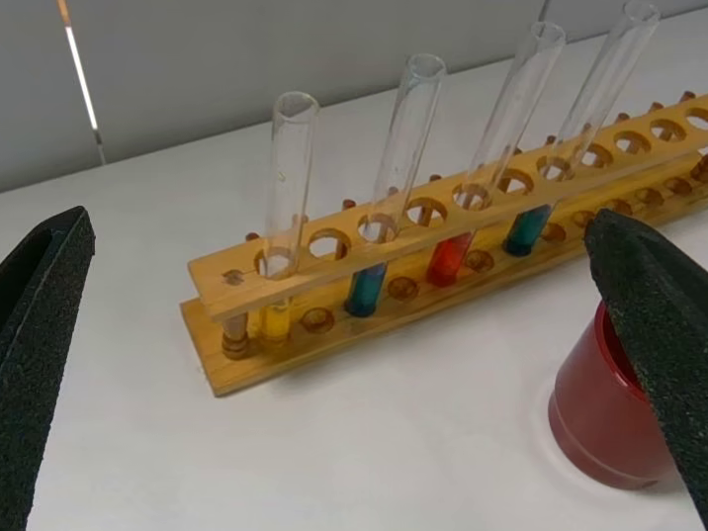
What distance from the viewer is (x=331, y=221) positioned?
34.4 centimetres

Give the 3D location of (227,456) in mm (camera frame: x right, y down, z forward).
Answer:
(-70, 105, 349)

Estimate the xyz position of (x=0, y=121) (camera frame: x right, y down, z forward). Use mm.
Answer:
(-249, -101, 421)

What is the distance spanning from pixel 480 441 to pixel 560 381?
0.06 m

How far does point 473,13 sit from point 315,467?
0.41 metres

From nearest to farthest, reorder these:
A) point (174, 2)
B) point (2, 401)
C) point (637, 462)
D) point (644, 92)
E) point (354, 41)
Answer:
point (2, 401) < point (637, 462) < point (174, 2) < point (354, 41) < point (644, 92)

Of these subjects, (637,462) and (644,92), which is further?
(644,92)

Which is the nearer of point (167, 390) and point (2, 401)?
point (2, 401)

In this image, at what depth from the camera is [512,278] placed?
1.427 feet

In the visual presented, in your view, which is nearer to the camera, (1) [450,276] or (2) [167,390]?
(2) [167,390]

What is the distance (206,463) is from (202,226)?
0.17 meters

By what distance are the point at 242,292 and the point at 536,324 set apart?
8.14 inches

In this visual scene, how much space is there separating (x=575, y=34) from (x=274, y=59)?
0.32 meters

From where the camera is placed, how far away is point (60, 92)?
42.8 centimetres

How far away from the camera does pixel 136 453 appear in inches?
13.54

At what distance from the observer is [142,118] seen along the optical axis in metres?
0.48

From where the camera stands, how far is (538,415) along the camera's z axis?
1.269 feet

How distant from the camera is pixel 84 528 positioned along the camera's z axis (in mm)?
317

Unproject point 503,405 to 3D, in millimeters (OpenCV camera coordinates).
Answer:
(86, 82, 387)

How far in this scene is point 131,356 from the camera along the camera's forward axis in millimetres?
380

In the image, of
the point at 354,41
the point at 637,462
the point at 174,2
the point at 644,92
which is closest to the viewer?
the point at 637,462

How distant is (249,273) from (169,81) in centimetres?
22.2

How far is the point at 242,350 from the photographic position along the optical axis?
14.41 inches
